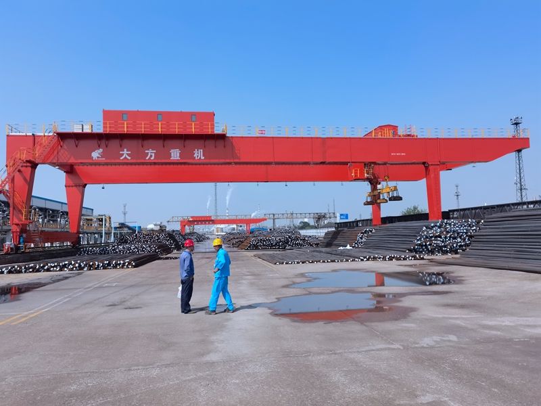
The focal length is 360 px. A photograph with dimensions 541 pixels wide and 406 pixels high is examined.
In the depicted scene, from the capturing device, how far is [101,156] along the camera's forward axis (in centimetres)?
2034

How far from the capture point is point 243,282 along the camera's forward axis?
11211 millimetres

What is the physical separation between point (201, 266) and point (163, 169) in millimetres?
8429

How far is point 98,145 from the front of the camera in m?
20.3

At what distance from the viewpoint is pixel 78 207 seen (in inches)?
917

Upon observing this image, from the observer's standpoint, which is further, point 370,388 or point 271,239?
point 271,239

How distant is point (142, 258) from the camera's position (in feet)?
64.8

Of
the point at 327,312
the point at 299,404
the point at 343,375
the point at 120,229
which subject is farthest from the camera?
the point at 120,229

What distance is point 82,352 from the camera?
182 inches

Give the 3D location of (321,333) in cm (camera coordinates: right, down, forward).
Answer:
(75, 191, 521)

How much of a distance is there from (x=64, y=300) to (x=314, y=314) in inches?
252

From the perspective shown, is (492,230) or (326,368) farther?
(492,230)

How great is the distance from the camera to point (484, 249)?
14.7m

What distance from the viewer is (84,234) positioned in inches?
2288

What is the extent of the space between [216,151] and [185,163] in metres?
2.00

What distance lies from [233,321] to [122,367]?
232cm

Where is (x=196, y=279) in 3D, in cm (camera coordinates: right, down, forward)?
(-259, 266, 1241)

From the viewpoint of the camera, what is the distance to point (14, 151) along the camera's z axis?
66.7ft

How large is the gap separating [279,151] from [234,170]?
3707 mm

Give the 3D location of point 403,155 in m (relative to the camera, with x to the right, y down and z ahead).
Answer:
(8.46, -2.99, 22.62)

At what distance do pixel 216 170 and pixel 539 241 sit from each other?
17.1m

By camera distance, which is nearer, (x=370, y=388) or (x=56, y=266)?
(x=370, y=388)

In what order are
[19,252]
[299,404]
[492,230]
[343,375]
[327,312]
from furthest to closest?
[19,252] > [492,230] > [327,312] > [343,375] > [299,404]
